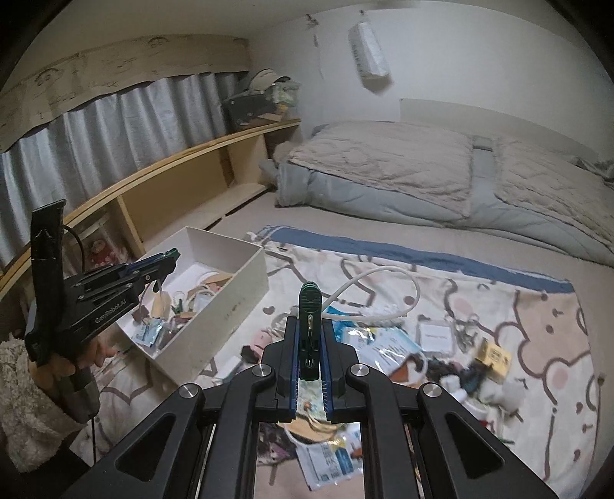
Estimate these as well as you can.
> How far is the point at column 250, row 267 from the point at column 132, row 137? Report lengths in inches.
around 33.5 inches
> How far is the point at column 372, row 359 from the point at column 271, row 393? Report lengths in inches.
around 12.3 inches
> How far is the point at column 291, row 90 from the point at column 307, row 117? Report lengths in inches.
around 7.7 inches
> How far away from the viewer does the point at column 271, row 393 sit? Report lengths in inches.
around 2.7 inches
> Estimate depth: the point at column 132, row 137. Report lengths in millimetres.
around 678 millimetres
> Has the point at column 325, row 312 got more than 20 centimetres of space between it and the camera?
yes
